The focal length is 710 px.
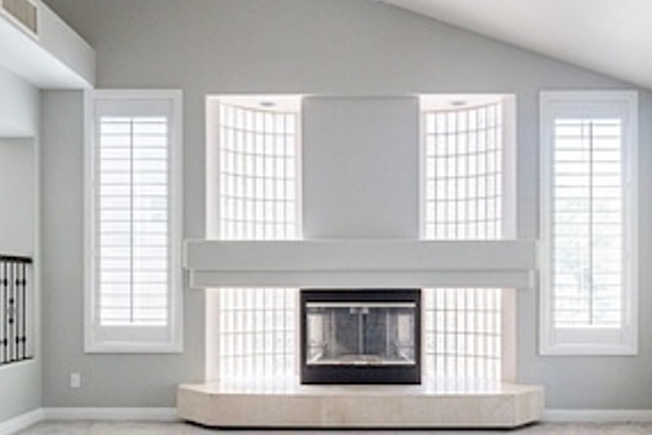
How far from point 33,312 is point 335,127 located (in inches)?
120

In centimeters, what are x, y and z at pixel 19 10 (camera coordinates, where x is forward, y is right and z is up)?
(508, -208, 138)

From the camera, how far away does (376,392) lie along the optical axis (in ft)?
18.5

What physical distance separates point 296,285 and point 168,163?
1546 mm

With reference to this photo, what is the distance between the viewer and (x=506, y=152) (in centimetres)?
622

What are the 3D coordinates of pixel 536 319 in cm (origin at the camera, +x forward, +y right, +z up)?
(601, 183, -89)

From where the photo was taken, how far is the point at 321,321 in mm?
6141

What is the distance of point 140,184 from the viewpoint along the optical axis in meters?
6.30

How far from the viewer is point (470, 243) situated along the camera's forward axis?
19.4 ft

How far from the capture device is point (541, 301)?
601 cm

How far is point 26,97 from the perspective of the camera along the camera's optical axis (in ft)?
20.1

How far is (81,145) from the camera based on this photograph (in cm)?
636

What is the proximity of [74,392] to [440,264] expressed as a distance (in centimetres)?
336

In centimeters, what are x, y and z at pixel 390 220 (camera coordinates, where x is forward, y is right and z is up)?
(625, 57, -5)

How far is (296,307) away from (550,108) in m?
2.81

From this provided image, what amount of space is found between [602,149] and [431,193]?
1518 millimetres

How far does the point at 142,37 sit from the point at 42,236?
76.4 inches

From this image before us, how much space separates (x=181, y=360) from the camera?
240 inches
